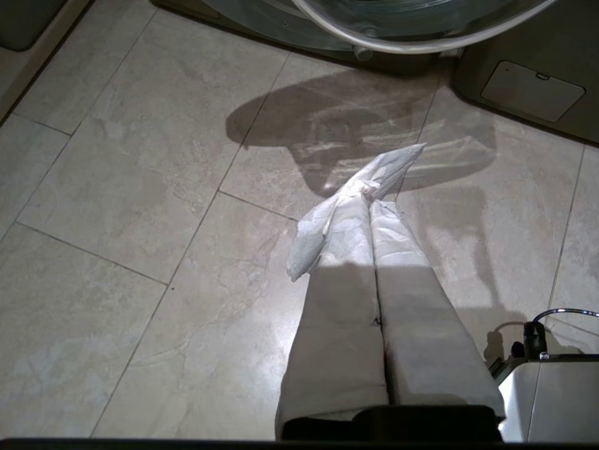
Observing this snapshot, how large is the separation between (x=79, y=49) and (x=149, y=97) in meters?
0.221

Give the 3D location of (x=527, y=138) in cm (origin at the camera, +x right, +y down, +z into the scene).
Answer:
(50.4, -19.1, 86.3)

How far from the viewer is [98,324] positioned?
0.810 metres

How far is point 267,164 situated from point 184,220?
0.682 ft

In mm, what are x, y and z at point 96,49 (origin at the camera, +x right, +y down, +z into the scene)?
(-473, -411, 997)

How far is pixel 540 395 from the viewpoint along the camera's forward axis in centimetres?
47.4

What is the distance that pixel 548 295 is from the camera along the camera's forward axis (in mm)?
761

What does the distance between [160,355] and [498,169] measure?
30.75 inches

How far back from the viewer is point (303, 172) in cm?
87.3

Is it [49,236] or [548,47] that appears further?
[49,236]

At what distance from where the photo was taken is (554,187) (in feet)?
2.710

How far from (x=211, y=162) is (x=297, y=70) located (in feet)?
0.964

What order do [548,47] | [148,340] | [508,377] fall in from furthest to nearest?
[148,340]
[548,47]
[508,377]

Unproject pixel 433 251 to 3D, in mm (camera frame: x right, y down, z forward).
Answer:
(270, 53, 803)

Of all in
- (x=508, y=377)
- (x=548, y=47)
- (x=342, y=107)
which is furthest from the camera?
(x=342, y=107)

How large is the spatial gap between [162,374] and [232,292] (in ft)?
0.635

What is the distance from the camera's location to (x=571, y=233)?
0.794 m

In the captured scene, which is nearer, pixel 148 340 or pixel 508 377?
pixel 508 377

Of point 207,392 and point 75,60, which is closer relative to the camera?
point 207,392

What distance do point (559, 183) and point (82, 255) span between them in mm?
1000

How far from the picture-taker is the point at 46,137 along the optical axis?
0.934 m

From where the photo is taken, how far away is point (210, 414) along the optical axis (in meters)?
0.746

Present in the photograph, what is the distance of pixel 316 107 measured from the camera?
0.917 meters
